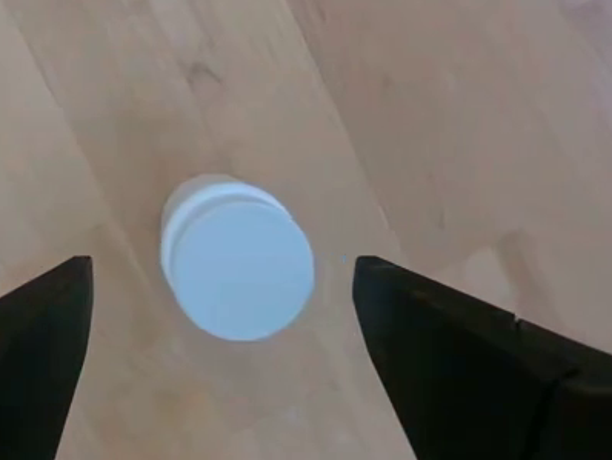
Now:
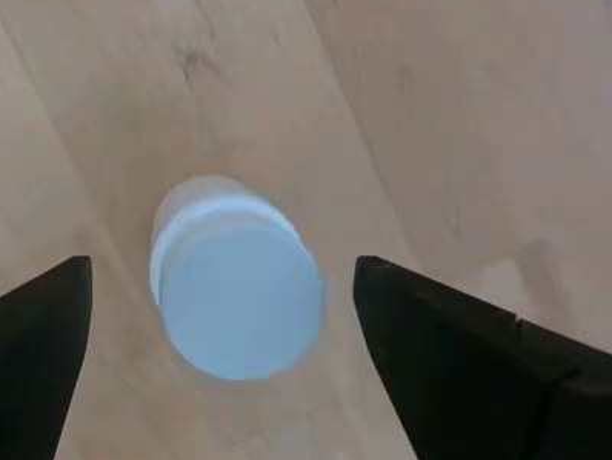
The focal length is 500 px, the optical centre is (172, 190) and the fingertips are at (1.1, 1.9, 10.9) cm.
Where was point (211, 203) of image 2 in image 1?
[211, 192]
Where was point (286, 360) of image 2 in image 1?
[282, 321]
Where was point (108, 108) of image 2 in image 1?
[120, 115]
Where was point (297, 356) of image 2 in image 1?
[292, 316]
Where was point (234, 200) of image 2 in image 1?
[233, 188]
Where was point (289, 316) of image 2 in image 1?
[285, 281]
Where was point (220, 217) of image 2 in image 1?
[221, 203]
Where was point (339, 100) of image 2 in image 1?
[328, 106]
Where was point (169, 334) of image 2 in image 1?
[182, 313]
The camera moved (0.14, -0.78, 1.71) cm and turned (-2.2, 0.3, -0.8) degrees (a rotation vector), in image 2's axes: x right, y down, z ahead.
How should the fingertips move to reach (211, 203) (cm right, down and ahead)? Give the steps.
In image 1: (211, 192)
Lens distortion: small
Corrected for the turn = (211, 192) rotated by (2.2, -0.3, 0.8) degrees = (208, 173)
Disparity in y = 173 - 203 = -30 px
Pixels from centre = 173 - 190 = -17 px
Depth = (focal length * move down - pixels from centre * move ahead) / disparity = (500 * (-0.78) - (-17) * 1.71) / (-30) = (-390 - (-29.07)) / (-30) = -360.93 / (-30) = 12.0 cm
Right of the camera = (x - centre x) * depth / focal length = (211 - 172) * 12.0 / 500 = 0.9 cm
Down from the camera = (y - centre y) * depth / focal length = (203 - 190) * 12.0 / 500 = 0.3 cm
Offset = (right, down, depth) - fingertips = (0.9, 0.3, 12.0) - (1.1, 1.9, 10.9) = (-0.2, -1.6, 1.1) cm
Between the fingers? no
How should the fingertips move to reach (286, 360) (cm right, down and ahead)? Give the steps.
In image 1: (282, 321)
Lens distortion: small
Corrected for the turn = (282, 321) rotated by (2.2, -0.3, 0.8) degrees = (277, 302)
Disparity in y = 302 - 360 = -58 px
Pixels from centre = 302 - 190 = 112 px
Depth = (focal length * move down - pixels from centre * move ahead) / disparity = (500 * (-0.78) - 112 * 1.71) / (-58) = (-390 - 191.52) / (-58) = -581.52 / (-58) = 10.0 cm
Right of the camera = (x - centre x) * depth / focal length = (286 - 172) * 10.0 / 500 = 2.3 cm
Down from the camera = (y - centre y) * depth / focal length = (360 - 190) * 10.0 / 500 = 3.4 cm
Offset = (right, down, depth) - fingertips = (2.3, 3.4, 10.0) - (1.1, 1.9, 10.9) = (1.2, 1.5, -0.9) cm
Between the fingers? maybe
